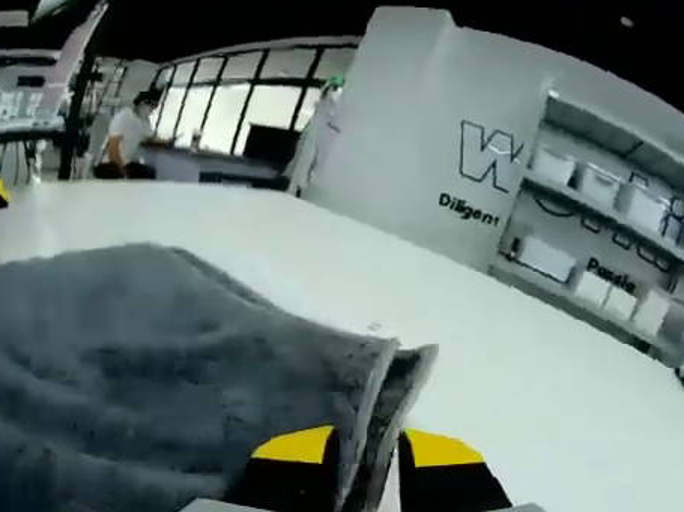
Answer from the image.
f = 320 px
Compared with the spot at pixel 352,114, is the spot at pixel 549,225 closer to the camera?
yes
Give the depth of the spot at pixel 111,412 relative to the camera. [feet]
0.4 feet
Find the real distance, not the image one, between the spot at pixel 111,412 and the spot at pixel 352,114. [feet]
9.0 feet
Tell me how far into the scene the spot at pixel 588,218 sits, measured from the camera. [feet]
5.9 feet
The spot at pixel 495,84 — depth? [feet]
6.9 feet
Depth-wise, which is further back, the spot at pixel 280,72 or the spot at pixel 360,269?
the spot at pixel 280,72
